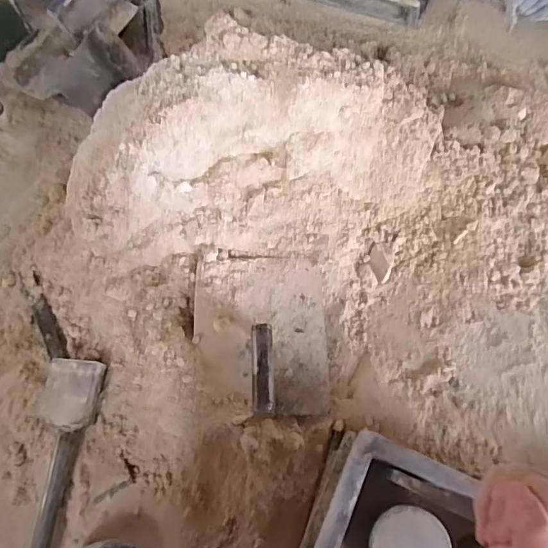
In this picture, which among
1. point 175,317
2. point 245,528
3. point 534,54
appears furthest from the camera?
point 534,54

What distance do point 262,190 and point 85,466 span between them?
0.405 metres

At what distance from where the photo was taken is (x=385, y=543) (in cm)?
45.3

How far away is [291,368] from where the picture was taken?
1.984ft

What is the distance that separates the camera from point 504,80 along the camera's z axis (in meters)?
0.797

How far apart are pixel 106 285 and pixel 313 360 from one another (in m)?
0.278

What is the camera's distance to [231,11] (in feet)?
2.806

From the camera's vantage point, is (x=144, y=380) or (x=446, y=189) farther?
(x=446, y=189)

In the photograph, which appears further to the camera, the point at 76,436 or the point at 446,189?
the point at 446,189

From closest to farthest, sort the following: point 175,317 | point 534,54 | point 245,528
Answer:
1. point 245,528
2. point 175,317
3. point 534,54

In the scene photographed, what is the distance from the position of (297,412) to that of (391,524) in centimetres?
16.7

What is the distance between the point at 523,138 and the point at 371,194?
0.276 metres

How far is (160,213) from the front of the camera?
0.621m

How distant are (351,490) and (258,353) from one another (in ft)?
0.566

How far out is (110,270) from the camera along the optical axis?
2.012 ft

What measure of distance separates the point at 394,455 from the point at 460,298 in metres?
0.284

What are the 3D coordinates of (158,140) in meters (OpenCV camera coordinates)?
(-0.132, -0.154, 0.557)

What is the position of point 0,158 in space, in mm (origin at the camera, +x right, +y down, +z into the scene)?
(-437, -184, 775)

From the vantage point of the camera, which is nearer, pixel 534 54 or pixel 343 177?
pixel 343 177

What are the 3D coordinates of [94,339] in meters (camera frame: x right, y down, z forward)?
(-0.229, 0.084, 0.620)

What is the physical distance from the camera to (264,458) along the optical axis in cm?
55.7

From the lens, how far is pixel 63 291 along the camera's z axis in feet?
2.109

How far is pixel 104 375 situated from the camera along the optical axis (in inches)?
23.91
